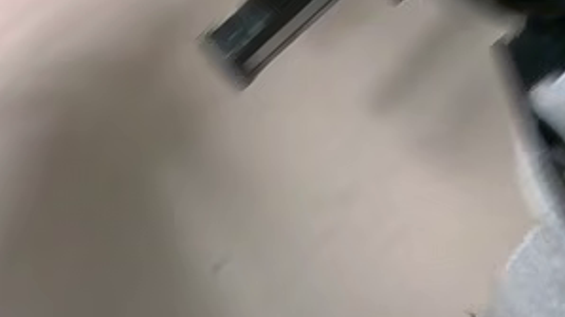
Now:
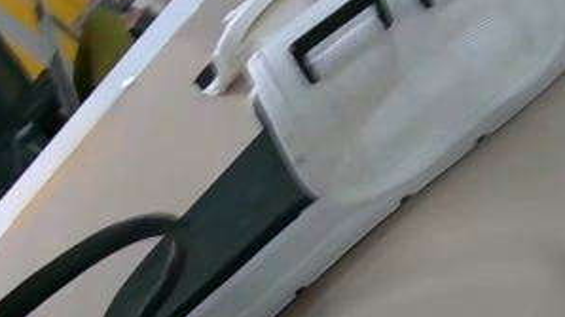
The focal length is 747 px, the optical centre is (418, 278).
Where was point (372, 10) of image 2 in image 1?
out of view
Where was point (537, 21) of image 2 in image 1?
out of view
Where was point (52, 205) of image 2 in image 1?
out of view
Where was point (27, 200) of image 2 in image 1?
out of view
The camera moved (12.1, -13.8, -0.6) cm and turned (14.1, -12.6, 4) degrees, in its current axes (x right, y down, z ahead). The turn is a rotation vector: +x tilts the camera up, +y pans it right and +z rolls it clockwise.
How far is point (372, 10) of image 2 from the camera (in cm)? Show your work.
In image 1: out of view, so can't triangulate
Estimated depth ≈ 22.3 cm
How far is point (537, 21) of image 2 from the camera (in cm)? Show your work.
In image 1: out of view, so can't triangulate
Estimated depth ≈ 24.5 cm
